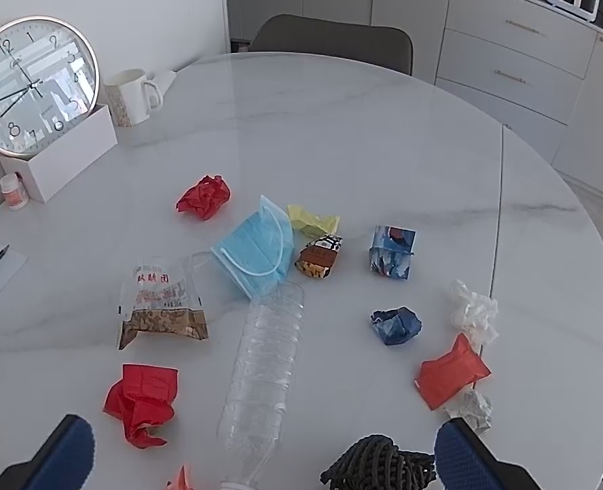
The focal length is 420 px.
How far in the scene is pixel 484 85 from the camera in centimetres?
200.1

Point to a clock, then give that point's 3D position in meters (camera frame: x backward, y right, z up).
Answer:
(31,83), at (-0.563, -0.439, 0.293)

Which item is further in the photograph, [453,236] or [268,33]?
[268,33]

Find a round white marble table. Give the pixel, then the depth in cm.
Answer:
[339,126], 76.6 cm

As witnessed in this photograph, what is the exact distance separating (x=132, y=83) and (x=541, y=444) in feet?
2.767

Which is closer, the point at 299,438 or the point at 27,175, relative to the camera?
the point at 299,438

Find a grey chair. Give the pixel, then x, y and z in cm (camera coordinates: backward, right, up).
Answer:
[332,38], at (-107.2, 9.6, 58.2)

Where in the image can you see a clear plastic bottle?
(264, 378)

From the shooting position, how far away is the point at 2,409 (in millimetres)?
344

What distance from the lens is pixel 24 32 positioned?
519mm

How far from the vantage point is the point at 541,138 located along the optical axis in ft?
6.630

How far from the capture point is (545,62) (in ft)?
5.727

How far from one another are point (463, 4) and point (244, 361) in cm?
210.3

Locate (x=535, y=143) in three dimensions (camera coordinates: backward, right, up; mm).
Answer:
(-2057, 1320, 617)

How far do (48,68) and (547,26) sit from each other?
211.2 centimetres

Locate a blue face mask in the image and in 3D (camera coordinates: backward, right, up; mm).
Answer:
[257,255], at (-463, -48, -12)

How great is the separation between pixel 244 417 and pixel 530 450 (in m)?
0.300

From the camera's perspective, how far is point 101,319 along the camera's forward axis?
1.443ft

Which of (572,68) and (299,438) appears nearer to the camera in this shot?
(299,438)

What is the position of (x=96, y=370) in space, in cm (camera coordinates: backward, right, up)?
(-39.2, -21.8, -12.9)

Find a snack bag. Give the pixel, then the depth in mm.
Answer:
[162,306], 407 mm

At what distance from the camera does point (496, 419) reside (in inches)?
14.74

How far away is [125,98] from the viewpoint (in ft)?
2.363
